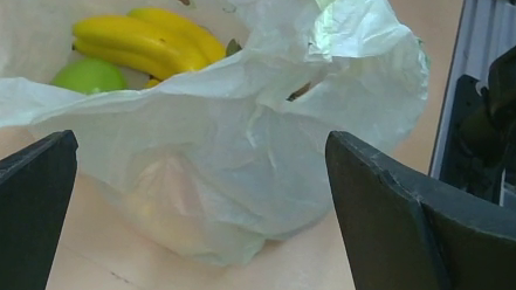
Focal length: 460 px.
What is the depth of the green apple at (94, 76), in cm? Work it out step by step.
Real span ≈ 6.7 cm
Edges: (55, 76), (123, 76)
Span in pixels = 123 − 55 = 68 px
Distance from the camera = focal length × real span ÷ span in pixels = 460 × 6.7 ÷ 68 = 45.3 cm
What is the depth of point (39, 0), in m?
0.406
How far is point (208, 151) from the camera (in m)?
0.332
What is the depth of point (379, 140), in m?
0.330
